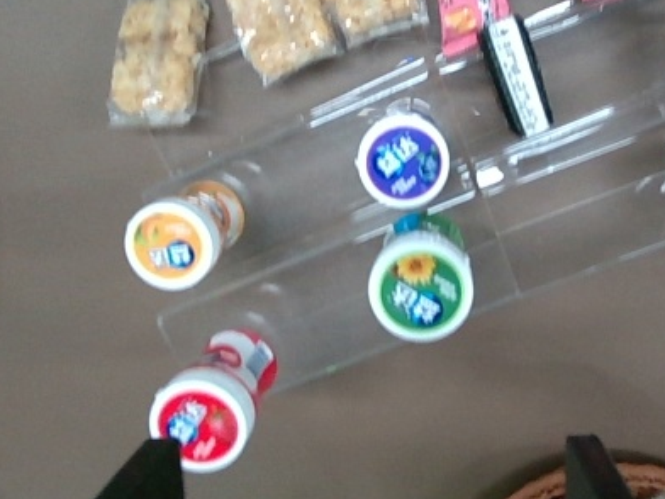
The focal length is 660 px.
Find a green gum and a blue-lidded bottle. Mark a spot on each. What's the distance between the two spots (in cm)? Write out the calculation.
Green gum: pixel (423, 285), depth ≈ 34.0 cm
Blue-lidded bottle: pixel (401, 158), depth ≈ 38.8 cm
Offset in the image plane ≈ 7.1 cm
Depth offset = 38.8 − 34.0 = 4.8 cm
Straight-line distance = √(offset in the image plane² + depth offset²) = √(7.1² + 4.8²) = 8.6 cm
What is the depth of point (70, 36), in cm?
54.2
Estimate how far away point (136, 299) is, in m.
0.59
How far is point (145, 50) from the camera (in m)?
0.50
